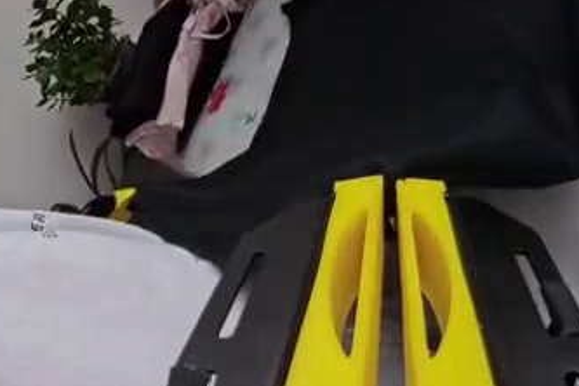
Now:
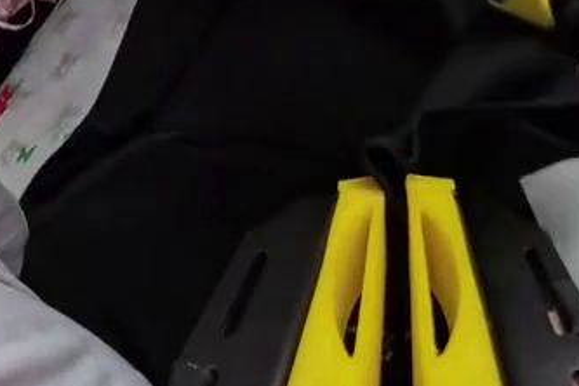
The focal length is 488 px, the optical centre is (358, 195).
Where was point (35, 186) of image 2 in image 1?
[268, 127]
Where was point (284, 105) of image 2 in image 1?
[436, 15]
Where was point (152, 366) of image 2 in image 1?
hidden
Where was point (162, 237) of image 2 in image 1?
[370, 123]
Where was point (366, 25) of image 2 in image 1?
out of view
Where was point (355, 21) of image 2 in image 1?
out of view
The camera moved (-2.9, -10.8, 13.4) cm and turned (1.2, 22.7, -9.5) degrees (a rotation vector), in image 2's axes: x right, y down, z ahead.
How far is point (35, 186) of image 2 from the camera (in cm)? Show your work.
Match in image 1: (268, 127)
Lens distortion: too large to triangulate
Depth: about 41.8 cm
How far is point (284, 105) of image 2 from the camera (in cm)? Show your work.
Match in image 1: (436, 15)
Lens distortion: too large to triangulate
Depth: about 34.3 cm
